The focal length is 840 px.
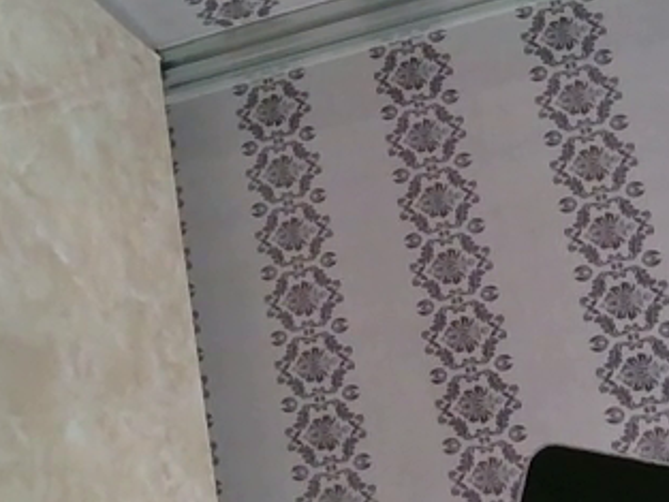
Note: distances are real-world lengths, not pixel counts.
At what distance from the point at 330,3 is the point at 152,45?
0.163 meters

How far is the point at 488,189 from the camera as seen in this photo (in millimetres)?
723

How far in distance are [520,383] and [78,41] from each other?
0.420 meters

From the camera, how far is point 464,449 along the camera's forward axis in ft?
2.219

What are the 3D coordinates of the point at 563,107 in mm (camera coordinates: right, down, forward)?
(196, -121, 720)

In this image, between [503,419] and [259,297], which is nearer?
[503,419]

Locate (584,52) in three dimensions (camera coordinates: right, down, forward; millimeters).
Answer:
(215, -170, 726)

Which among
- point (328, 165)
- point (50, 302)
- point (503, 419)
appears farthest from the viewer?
point (328, 165)

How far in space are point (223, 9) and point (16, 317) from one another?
398mm

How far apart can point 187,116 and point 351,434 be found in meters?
0.337

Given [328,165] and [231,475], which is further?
[328,165]

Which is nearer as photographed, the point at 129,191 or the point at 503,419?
the point at 129,191

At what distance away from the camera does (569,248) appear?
69.2 centimetres

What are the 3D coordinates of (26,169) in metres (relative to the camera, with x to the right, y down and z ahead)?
(-0.177, -0.046, 0.500)

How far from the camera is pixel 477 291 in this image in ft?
2.312

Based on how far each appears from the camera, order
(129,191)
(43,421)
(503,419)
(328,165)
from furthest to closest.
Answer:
(328,165), (503,419), (129,191), (43,421)

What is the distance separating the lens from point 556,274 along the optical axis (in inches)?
27.16

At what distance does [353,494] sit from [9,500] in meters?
0.343

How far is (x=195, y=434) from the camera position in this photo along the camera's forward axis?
0.632 metres

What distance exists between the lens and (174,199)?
700 mm

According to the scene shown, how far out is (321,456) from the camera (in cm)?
70.8

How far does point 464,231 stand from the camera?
720 millimetres

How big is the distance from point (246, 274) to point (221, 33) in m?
0.220
